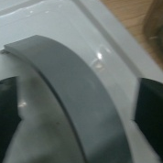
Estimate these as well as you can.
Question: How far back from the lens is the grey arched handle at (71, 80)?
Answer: 91 mm

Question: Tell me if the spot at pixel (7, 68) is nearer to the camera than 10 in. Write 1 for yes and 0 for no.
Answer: 1

